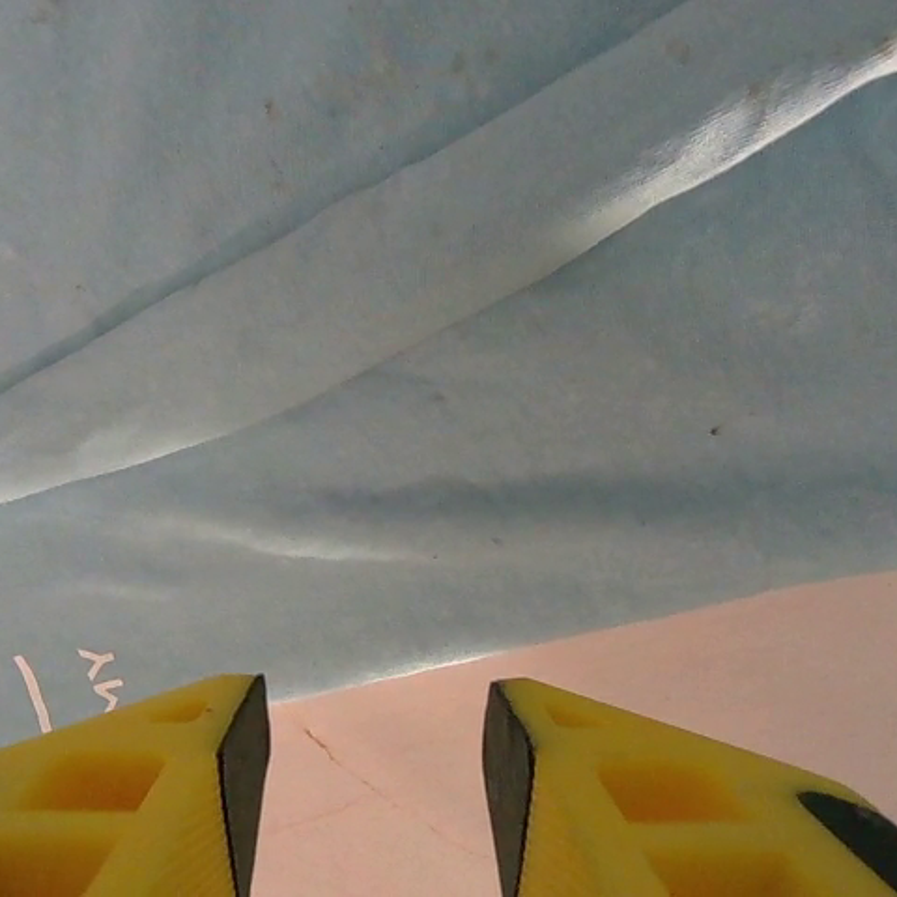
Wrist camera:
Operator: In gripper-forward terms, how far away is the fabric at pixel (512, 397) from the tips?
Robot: 6.9 centimeters
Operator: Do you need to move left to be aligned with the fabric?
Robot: no
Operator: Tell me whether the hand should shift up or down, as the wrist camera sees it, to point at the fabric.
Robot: up
